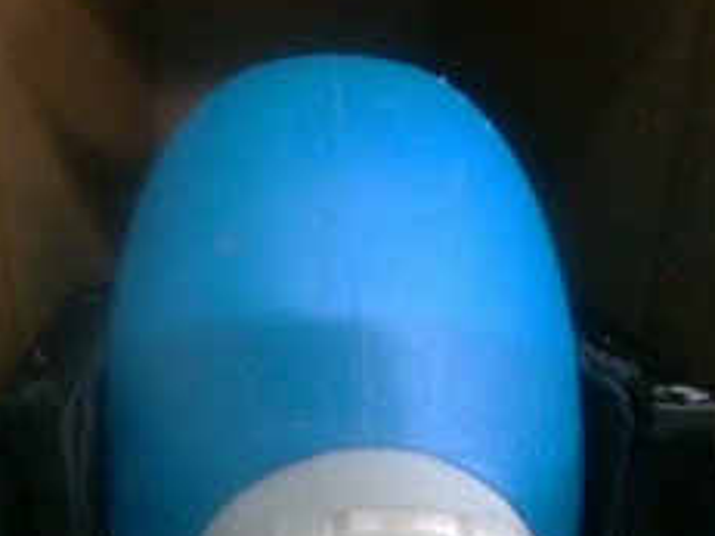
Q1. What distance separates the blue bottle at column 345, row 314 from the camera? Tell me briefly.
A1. It's about 71 millimetres away.

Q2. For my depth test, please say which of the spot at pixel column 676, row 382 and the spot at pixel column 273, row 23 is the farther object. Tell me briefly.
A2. Looks like the spot at pixel column 273, row 23.

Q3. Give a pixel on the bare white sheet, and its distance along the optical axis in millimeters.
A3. I'd need a view that shows the bare white sheet, and this one doesn't.

